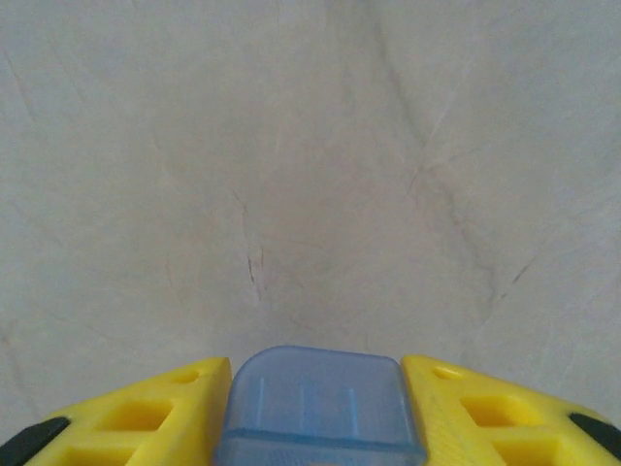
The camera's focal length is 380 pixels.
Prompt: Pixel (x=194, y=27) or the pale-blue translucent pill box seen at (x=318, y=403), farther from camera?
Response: pixel (x=194, y=27)

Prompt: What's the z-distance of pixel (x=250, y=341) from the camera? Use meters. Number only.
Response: 0.140

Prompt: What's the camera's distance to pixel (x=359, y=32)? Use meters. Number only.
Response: 0.123

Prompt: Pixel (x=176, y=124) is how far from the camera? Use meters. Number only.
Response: 0.117

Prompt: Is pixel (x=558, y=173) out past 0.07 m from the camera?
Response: Yes.

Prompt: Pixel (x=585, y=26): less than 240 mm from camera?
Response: Yes.

